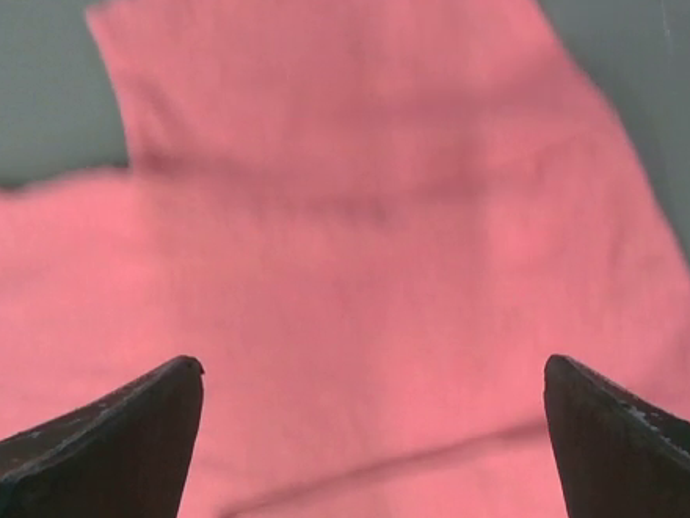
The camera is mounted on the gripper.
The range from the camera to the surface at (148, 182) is 30.1 cm.
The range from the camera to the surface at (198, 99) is 29.4 cm.
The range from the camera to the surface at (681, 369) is 25.5 cm.
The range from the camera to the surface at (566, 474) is 12.7 cm.
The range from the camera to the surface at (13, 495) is 7.4 cm.
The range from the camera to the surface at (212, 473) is 30.7 cm.
